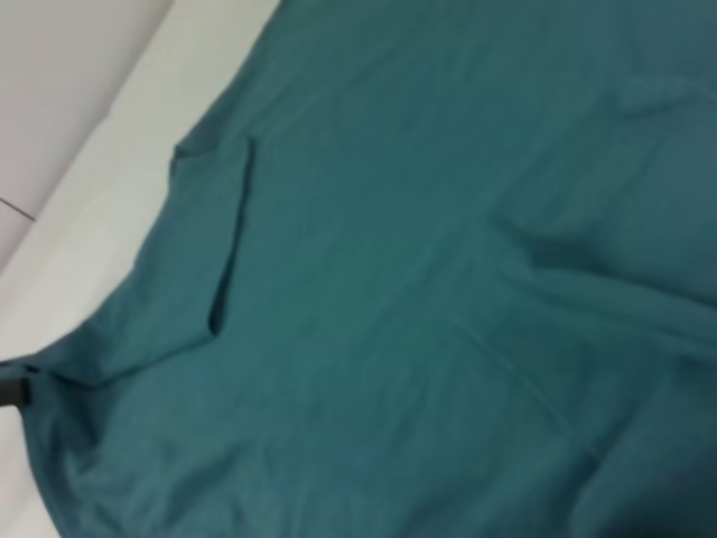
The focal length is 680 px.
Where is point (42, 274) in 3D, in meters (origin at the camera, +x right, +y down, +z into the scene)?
(-0.339, 0.002, 0.719)

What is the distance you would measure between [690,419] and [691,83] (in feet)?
0.478

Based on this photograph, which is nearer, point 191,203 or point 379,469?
point 379,469

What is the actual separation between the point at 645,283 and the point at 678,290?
13mm

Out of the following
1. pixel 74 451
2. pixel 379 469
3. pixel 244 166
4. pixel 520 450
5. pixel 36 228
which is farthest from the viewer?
pixel 36 228

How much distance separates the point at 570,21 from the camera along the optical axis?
0.355 m

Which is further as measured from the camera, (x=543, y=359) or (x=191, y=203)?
(x=191, y=203)

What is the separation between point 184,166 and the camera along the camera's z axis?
1.841 feet

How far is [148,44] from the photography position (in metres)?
0.953

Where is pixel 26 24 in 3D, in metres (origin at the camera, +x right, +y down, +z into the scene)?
(-0.418, -0.306, 0.844)

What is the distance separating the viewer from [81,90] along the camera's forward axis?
895 mm

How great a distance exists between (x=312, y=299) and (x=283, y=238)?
0.226 feet

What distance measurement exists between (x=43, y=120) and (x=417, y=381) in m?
0.754

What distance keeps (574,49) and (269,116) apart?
0.268m

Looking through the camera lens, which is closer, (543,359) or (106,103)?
(543,359)

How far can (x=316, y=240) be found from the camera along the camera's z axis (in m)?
0.404

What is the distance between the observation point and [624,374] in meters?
0.232

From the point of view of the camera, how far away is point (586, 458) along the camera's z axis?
8.83 inches

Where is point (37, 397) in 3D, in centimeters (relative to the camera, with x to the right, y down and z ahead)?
(-23.0, 8.8, 48.2)

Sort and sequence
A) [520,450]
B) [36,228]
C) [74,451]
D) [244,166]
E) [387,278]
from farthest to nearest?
[36,228] → [244,166] → [74,451] → [387,278] → [520,450]

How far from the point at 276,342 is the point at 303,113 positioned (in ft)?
0.662

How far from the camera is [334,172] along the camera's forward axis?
1.417 feet

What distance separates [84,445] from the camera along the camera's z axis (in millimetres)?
452
